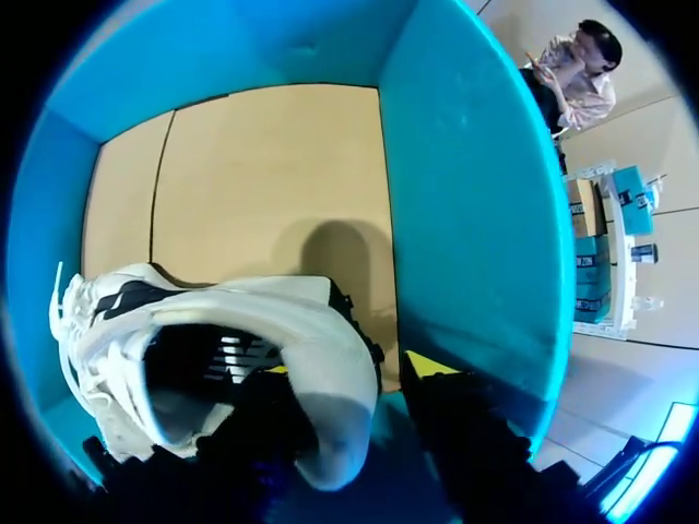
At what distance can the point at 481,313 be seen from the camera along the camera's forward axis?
8.5 centimetres

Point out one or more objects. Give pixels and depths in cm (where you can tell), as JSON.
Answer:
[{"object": "white lace-up shoe", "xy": [296, 317]}, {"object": "teal cardboard shoebox", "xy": [470, 197], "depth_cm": 8.6}]

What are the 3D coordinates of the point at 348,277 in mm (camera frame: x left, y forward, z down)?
(12, 169, 7)

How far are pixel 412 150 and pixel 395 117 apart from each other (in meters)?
0.044

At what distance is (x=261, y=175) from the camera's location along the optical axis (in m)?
0.154

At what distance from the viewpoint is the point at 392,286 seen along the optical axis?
0.176m

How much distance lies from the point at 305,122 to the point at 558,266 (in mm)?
197

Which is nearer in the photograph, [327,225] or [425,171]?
[425,171]

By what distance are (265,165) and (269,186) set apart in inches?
0.74

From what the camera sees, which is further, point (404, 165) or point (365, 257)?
point (365, 257)

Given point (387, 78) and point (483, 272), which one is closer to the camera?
point (483, 272)

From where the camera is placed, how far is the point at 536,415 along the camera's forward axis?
1.96 inches

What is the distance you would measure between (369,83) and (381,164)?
0.093m

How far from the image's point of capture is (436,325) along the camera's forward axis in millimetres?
121

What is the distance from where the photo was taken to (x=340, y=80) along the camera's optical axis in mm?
161

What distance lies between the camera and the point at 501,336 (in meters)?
0.073

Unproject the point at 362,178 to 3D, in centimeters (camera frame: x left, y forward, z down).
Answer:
(0.2, 17.1, -7.1)

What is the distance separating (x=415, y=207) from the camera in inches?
5.40
